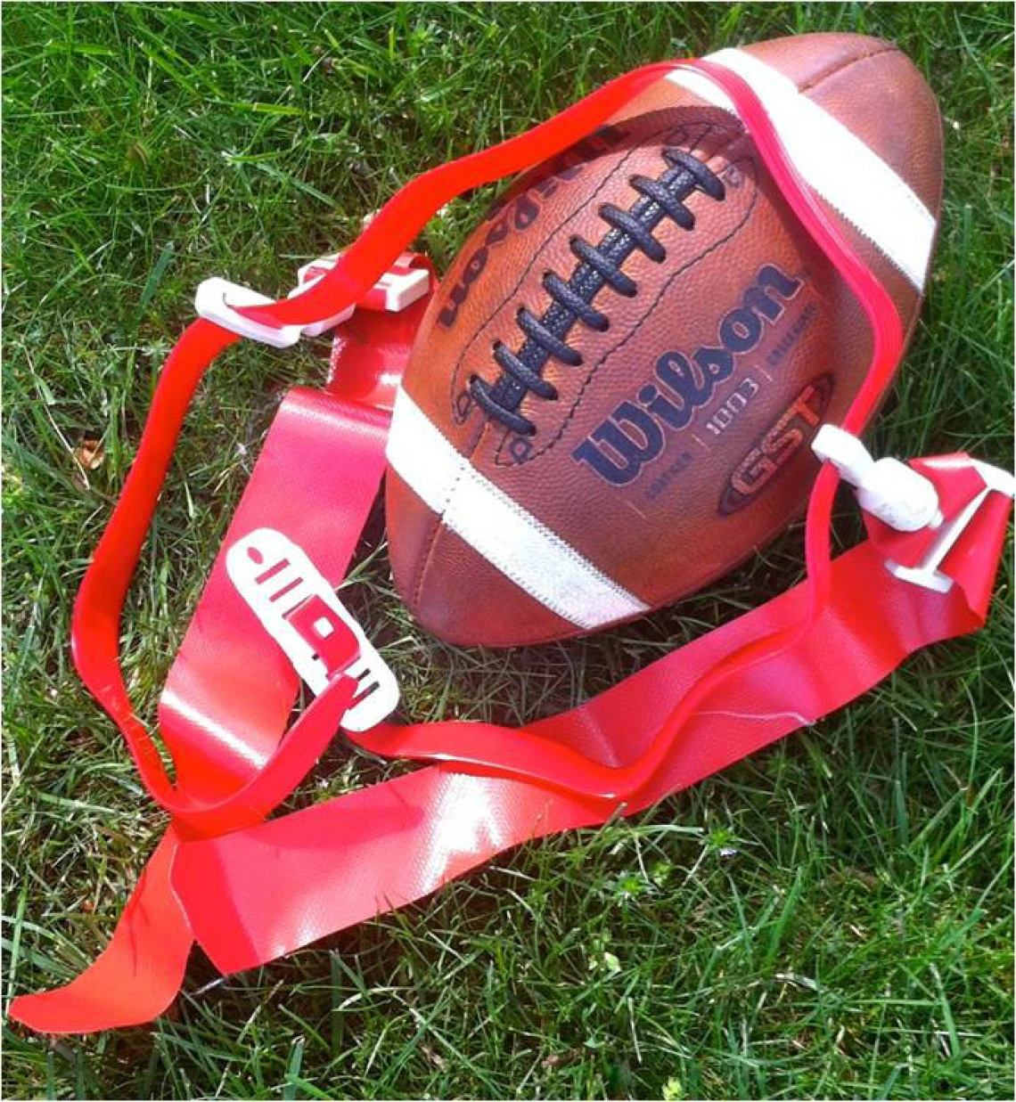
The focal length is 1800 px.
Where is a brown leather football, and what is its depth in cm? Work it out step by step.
Position in the image: (651, 347)
Endpoints: (427, 624), (898, 52)
Size in the image = √((898 − 427)² + (624 − 52)²) = 741 px
Actual size ≈ 26.2 cm
Depth = focal length × actual size ÷ size in the image = 1800 × 26.2 ÷ 741 = 63.6 cm
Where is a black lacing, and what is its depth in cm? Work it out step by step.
Position in the image: (591, 286)
Endpoints: (487, 413), (697, 158)
Size in the image = √((697 − 487)² + (413 − 158)²) = 330 px
Actual size ≈ 11.5 cm
Depth = focal length × actual size ÷ size in the image = 1800 × 11.5 ÷ 330 = 62.7 cm
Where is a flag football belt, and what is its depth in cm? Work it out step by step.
Position in the image: (349, 678)
Endpoints: (10, 1009), (897, 354)
Size in the image = √((897 − 10)² + (1009 − 354)²) = 1103 px
Actual size ≈ 42.9 cm
Depth = focal length × actual size ÷ size in the image = 1800 × 42.9 ÷ 1103 = 70.0 cm
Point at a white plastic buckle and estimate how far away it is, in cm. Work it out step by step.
Position in the image: (310, 623)
Endpoints: (241, 539), (387, 715)
Size in the image = √((387 − 241)² + (715 − 539)²) = 229 px
Actual size ≈ 9.0 cm
Depth = focal length × actual size ÷ size in the image = 1800 × 9.0 ÷ 229 = 70.7 cm
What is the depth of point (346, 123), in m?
0.765
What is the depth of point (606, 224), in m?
0.626
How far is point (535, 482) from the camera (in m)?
0.636
